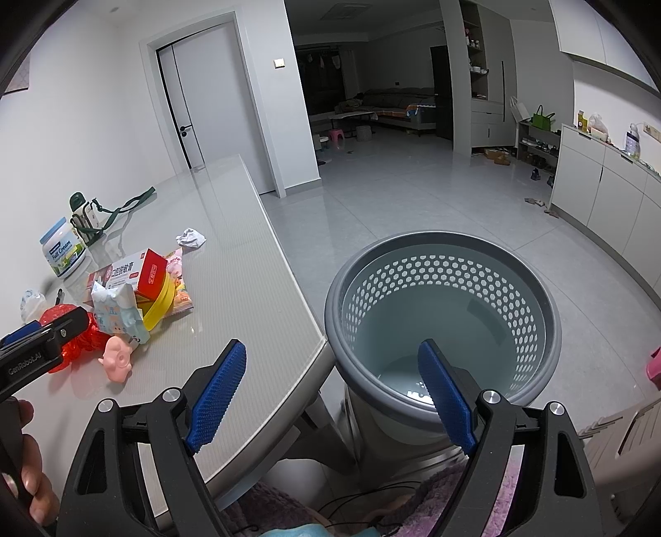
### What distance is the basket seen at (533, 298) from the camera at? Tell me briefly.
Looks like 235 mm.

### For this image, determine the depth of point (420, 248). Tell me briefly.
That's 341 mm.

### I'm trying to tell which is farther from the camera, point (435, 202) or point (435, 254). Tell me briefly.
Probably point (435, 202).

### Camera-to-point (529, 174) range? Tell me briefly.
Roughly 2224 mm.

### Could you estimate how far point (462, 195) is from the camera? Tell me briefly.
It's about 1902 mm away.

